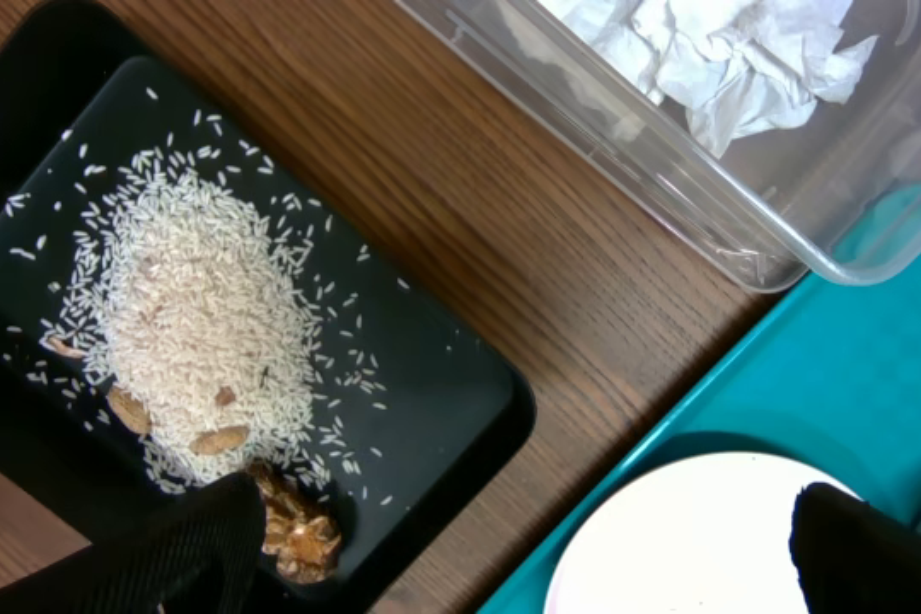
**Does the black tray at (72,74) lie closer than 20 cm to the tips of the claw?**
Nope.

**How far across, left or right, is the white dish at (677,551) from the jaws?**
7.8 cm to the right.

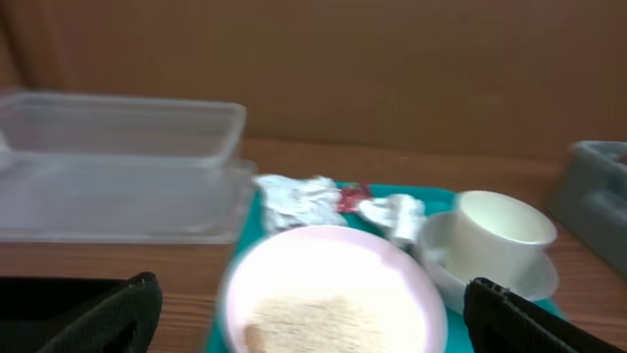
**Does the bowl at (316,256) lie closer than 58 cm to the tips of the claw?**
Yep.

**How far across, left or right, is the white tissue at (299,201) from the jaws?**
1.8 cm to the left.

